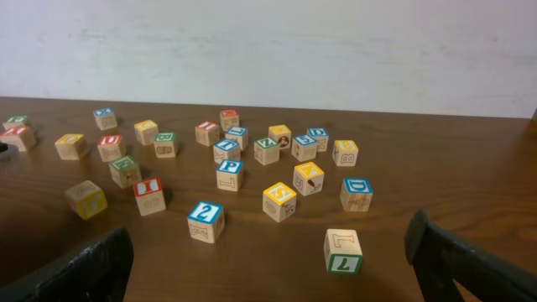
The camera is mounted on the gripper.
**Question:** Which way should you move, and how far in each direction, so you point directly at the green-edged block at (346, 263)? Measure in cm.
**Answer:** Pointing the fingers straight at the green-edged block at (346, 263) calls for a shift of 7.5cm to the right and 13.3cm down.

**Question:** Does the TCP fall short of the green-lettered cube at (341, 243) after 20cm along its heading?
**Answer:** no

**Question:** Report the distance the yellow-faced cube at (86, 198) lies ahead of the fingertips along the gripper's heading. Measure in cm.
**Answer:** Ignoring sideways offset, the yellow-faced cube at (86, 198) is ahead of the fingertips along the gripper's axis by 18.5cm.

**Question:** Give the lateral move that would center the gripper on the green-lettered cube at (341, 243). Measure in cm.
**Answer:** Measured left/right from the fingertips, the green-lettered cube at (341, 243) sits 7.1cm to the right.

**Question:** The gripper needs to line up with the yellow-faced cube at (86, 198); what side-to-side move does that take? Measure in cm.
**Answer:** The side offset from the fingertips to the yellow-faced cube at (86, 198) works out to 20.6cm to the left.

**Question:** How far from the camera would you say the green-edged block at (346, 263) is? Measure in cm.
**Answer:** Seen from the camera, the green-edged block at (346, 263) lies at a depth of 25.5cm.

